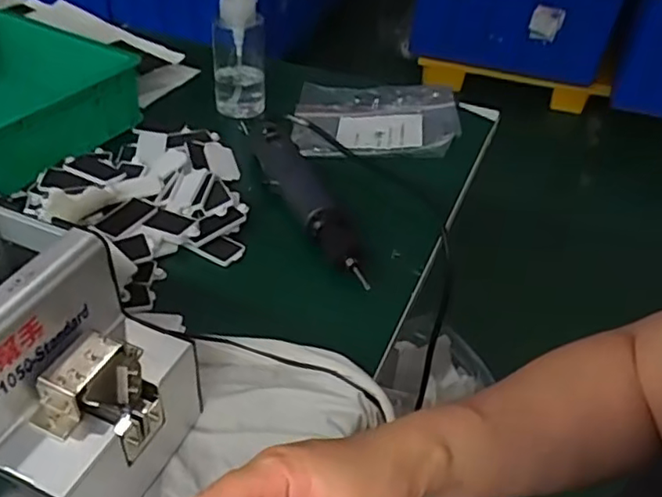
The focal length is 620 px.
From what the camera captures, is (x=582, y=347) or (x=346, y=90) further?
(x=346, y=90)

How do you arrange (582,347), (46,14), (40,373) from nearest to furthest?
(40,373) → (582,347) → (46,14)

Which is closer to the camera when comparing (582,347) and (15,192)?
(582,347)

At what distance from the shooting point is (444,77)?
2466mm

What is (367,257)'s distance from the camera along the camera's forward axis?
56.5cm

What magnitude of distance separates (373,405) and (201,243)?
22.4 cm

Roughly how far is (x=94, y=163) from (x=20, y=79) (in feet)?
0.640

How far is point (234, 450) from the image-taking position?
420 mm

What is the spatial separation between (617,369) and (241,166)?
17.33 inches

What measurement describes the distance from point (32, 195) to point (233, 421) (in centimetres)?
34.0

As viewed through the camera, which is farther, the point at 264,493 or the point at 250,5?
the point at 250,5

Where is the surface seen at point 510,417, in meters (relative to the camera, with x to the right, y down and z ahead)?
(0.101, 0.095, 0.350)

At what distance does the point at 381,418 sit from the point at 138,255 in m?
0.252

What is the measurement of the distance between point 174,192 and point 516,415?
402 mm

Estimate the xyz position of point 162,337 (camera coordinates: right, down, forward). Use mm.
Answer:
(-109, 57, 393)

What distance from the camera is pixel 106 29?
923mm

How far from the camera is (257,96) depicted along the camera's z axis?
785 millimetres

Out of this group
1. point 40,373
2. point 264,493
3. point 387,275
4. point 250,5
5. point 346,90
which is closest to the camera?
point 264,493

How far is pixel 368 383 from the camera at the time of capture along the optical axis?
0.467 m

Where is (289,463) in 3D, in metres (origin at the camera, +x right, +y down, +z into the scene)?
(-0.019, 0.102, 0.288)

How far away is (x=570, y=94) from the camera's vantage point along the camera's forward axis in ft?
7.234

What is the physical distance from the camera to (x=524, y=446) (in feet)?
1.137

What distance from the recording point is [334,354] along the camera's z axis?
0.473 metres
